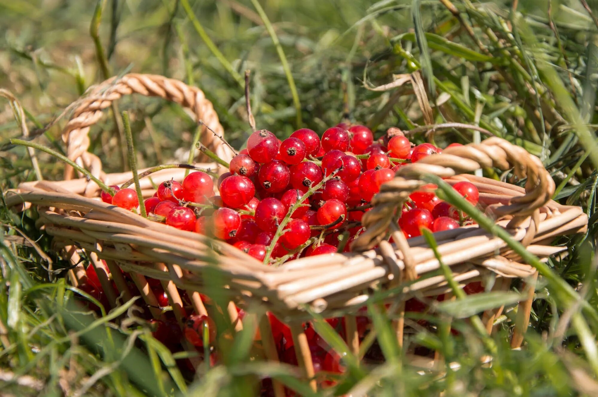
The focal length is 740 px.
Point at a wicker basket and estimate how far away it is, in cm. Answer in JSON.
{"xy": [299, 275], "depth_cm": 20.8}
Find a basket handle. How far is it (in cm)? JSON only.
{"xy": [454, 167], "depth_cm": 21.1}
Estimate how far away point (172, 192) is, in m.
0.270
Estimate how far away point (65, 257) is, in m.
0.293
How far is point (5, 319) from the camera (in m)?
0.231
